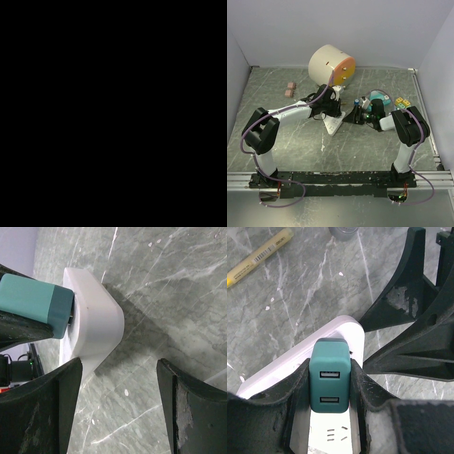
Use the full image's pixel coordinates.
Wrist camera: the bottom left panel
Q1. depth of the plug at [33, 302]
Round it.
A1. Depth: 12 cm.

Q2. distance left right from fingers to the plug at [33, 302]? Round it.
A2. Just about 6 cm to the left.

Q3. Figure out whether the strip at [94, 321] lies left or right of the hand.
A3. Left for the strip at [94, 321].

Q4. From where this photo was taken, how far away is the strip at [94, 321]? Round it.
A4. 12 cm from the camera.

